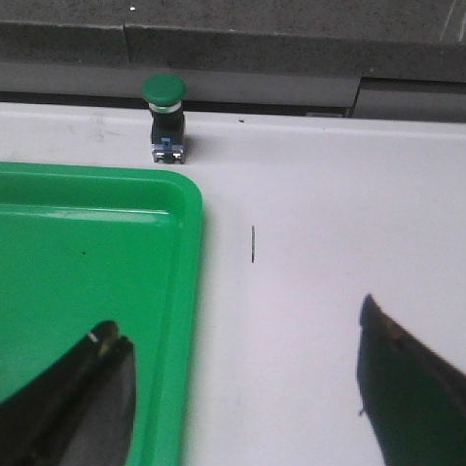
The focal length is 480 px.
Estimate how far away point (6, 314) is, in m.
0.351
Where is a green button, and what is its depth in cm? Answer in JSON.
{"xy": [163, 89], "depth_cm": 40.5}
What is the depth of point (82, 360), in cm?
9.0
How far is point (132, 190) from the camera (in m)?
0.404
